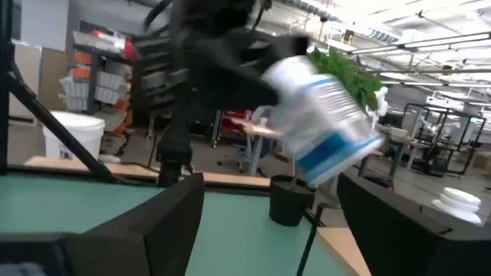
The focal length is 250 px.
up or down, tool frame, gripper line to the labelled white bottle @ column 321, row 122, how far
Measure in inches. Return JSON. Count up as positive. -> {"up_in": 0.4}
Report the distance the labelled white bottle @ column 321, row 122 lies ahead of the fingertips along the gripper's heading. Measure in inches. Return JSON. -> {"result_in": 2.1}
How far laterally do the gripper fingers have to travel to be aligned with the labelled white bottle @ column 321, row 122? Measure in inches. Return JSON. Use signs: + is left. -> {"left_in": -1.4}
